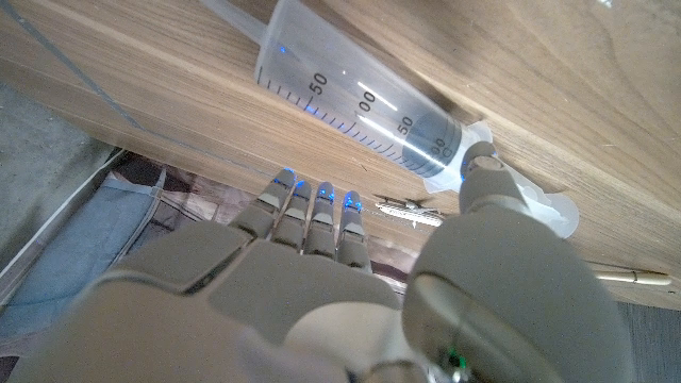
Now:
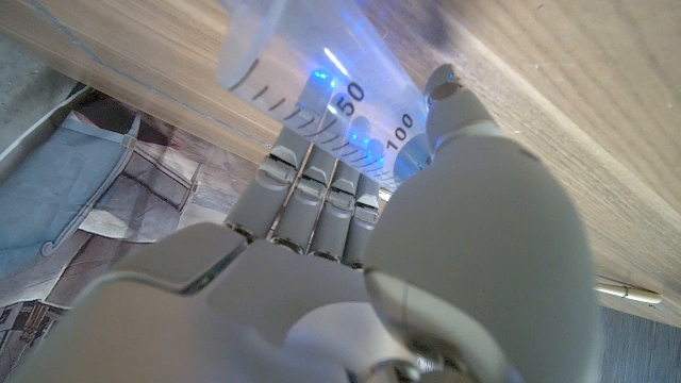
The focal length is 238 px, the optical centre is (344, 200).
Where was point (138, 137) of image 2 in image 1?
[165, 188]
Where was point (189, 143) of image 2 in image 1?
[209, 187]
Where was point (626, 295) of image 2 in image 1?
[635, 280]
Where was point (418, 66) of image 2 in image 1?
hidden
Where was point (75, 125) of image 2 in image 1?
[112, 182]
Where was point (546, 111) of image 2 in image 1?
[488, 115]
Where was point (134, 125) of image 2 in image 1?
[161, 177]
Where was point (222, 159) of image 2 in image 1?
[238, 198]
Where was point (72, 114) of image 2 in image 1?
[111, 174]
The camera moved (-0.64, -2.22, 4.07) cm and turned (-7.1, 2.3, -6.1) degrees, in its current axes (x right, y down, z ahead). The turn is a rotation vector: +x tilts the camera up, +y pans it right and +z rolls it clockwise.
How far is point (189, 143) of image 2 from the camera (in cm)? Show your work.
In image 1: (209, 187)
Lens distortion: small
With the camera's turn undone = (209, 187) rotated by (7.1, -2.3, 6.1) degrees = (197, 141)
Shift in x = 197 - 189 = 8 px, too small to triangulate
Estimated depth ≈ 61.7 cm
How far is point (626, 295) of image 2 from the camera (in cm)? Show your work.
In image 1: (635, 280)
Lens distortion: small, but non-square pixels can throw off triangulation
Estimated depth ≈ 38.1 cm
